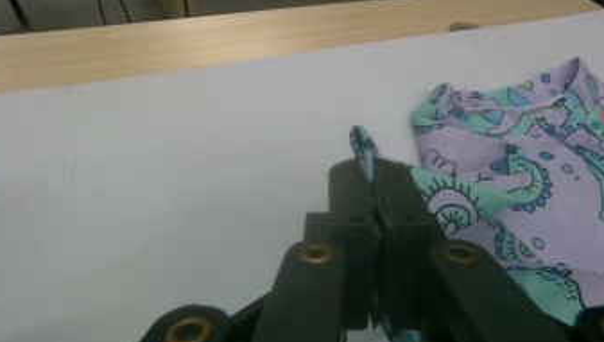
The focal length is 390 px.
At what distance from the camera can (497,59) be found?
1.036ft

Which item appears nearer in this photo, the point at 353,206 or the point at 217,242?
the point at 353,206

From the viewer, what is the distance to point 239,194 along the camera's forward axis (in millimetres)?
199

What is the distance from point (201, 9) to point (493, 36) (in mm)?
1480

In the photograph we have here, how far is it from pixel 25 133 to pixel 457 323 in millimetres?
230

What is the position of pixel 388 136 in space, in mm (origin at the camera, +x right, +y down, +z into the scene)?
(53, -21, 237)

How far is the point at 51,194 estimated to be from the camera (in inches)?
7.42

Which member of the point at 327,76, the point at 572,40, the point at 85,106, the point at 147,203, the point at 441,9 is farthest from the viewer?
the point at 441,9

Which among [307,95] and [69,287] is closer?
[69,287]

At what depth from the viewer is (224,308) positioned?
160mm

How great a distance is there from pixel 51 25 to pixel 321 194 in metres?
1.578

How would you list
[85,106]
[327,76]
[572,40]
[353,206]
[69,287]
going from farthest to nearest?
[572,40], [327,76], [85,106], [69,287], [353,206]

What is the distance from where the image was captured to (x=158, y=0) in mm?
1569

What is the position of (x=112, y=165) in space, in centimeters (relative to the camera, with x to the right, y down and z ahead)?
(-9.5, -0.3, 20.3)

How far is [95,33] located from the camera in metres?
0.313

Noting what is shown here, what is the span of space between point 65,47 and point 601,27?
50.2cm

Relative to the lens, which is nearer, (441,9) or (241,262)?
(241,262)

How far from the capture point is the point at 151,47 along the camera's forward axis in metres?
0.309

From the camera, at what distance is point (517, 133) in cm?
24.1

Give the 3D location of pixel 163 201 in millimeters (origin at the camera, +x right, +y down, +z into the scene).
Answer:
(-66, 15, 191)

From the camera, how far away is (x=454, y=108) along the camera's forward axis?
0.830 ft

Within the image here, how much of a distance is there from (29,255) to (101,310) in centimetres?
4.2

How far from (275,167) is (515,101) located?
0.185 metres
